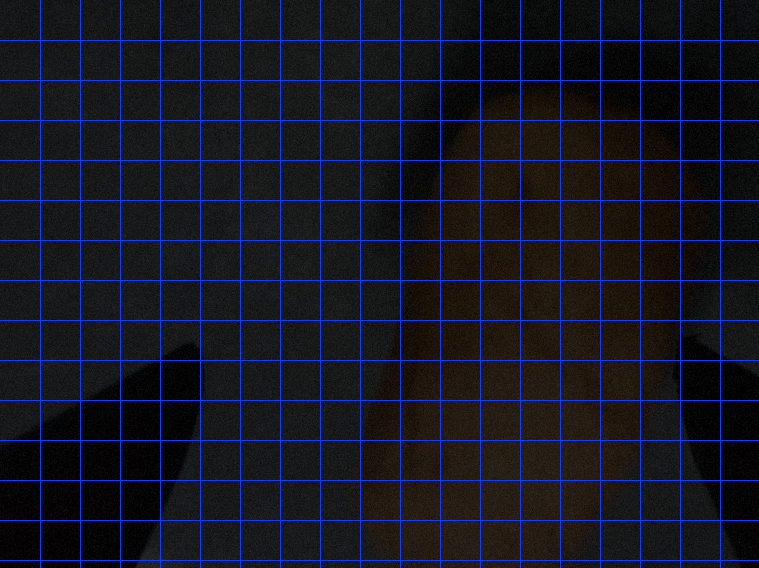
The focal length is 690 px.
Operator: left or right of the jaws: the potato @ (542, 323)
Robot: right
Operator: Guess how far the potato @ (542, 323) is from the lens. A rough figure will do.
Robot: 11 cm
